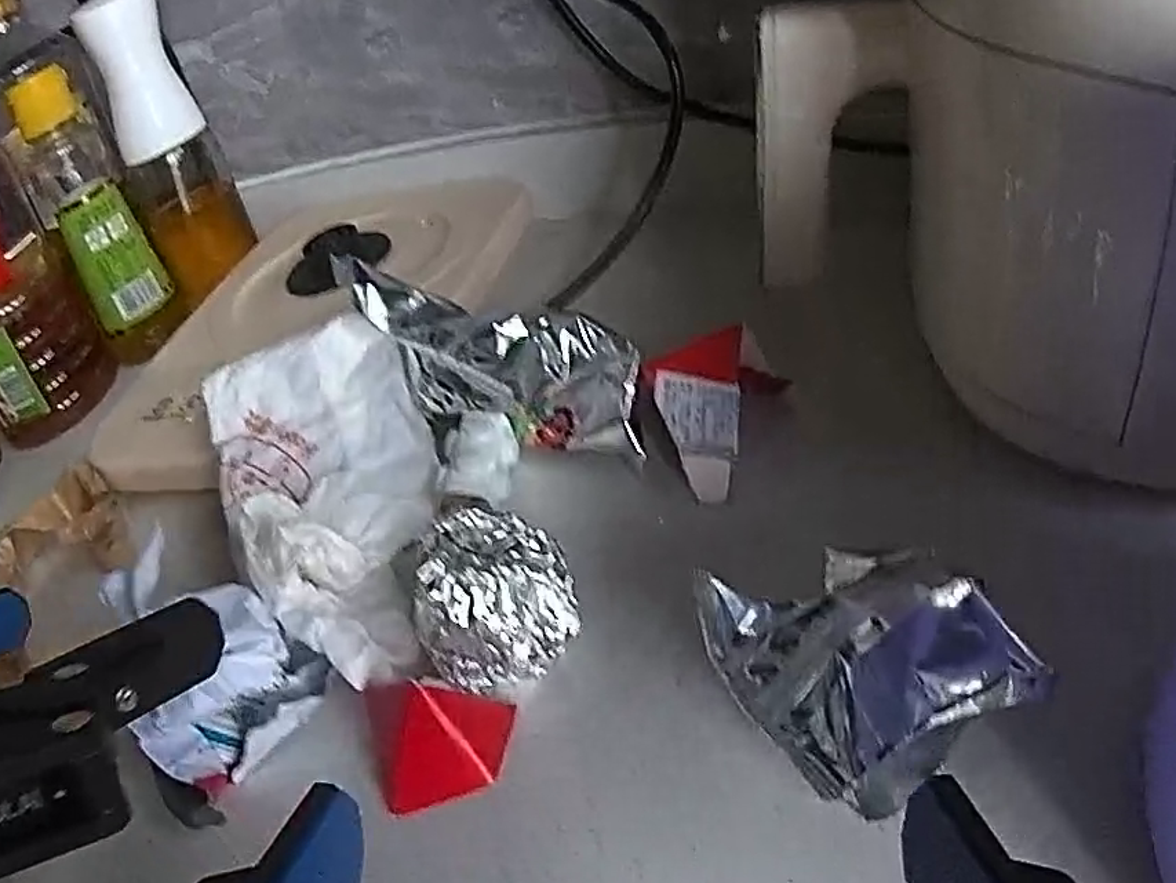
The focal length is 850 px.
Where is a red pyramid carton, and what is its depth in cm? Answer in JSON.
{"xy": [443, 747], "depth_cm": 20.3}
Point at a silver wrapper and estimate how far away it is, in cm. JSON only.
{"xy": [863, 678], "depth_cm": 17.2}
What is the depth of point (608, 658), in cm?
23.8
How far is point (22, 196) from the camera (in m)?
0.345
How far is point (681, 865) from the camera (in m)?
0.194
